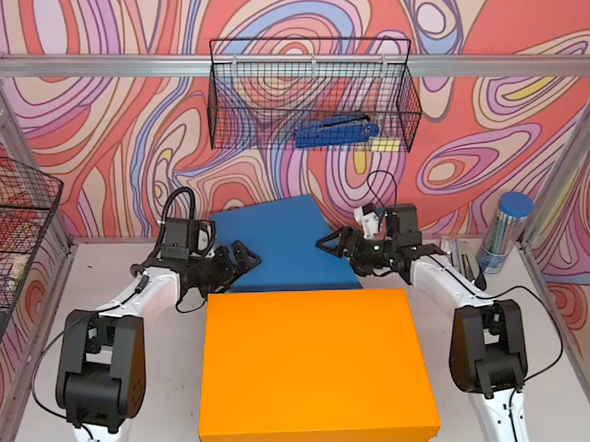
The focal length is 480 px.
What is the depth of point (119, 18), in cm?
86.8
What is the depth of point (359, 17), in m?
0.878
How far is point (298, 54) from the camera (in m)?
0.920
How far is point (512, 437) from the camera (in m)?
0.680
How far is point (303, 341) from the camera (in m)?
0.759
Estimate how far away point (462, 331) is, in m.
0.686
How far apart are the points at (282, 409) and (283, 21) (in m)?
0.683
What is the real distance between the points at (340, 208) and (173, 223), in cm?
50.3
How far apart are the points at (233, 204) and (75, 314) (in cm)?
65.6
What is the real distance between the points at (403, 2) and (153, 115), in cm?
52.7
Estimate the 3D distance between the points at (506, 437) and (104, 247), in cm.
99.2
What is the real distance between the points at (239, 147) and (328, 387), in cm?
60.6
